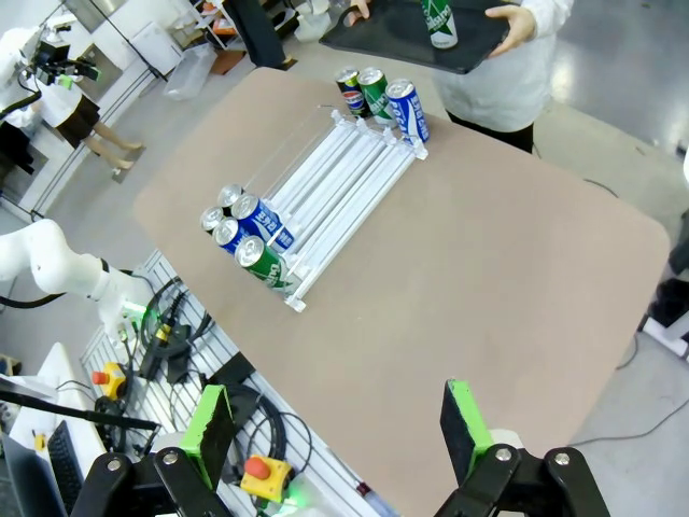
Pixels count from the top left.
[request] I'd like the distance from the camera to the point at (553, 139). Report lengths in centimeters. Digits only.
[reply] 160.7
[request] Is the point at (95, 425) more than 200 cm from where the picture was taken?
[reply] no
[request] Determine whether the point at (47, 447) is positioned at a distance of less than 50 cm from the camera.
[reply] no
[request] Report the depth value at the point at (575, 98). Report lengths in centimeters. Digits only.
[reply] 164.0
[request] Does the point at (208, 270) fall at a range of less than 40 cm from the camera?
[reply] no
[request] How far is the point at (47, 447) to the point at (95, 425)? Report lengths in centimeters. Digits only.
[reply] 22.5
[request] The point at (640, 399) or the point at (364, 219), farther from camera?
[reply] point at (640, 399)
